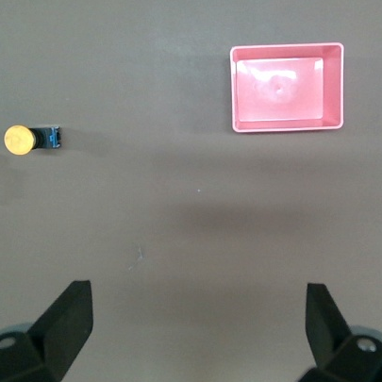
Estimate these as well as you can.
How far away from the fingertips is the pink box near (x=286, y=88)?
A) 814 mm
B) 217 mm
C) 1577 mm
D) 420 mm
D)
